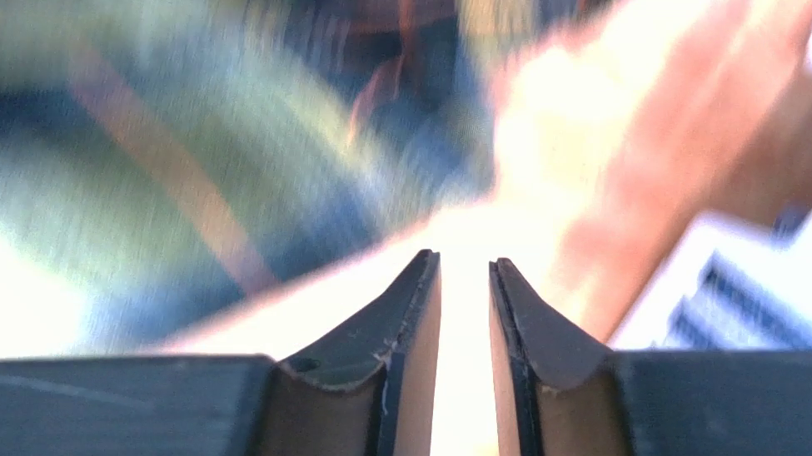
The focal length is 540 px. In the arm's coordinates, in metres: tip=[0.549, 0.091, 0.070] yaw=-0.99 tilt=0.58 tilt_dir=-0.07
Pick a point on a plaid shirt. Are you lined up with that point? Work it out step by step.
Plaid shirt: at (216, 58)
Where the gripper would land: (422, 205)
Error right in the image ≈ -0.055 m
Error up in the image ≈ 0.054 m
Image right, in the arm's axes = (cos(yaw), sin(yaw)) = (cos(-0.99), sin(-0.99)) = (0.549, -0.836)
Image up, in the arm's axes = (-sin(yaw), cos(yaw)) = (0.836, 0.549)
Move = error right × image right + error up × image up = -0.055 × (0.549, -0.836) + 0.054 × (0.836, 0.549) = (0.015, 0.076) m
Target = tip + move = (0.549, 0.091) + (0.015, 0.076) = (0.564, 0.167) m
Length of the move = √(0.015² + 0.076²) = 0.077 m
Lined up (within 0.02 m)? 0.077 ≥ 0.02, so no
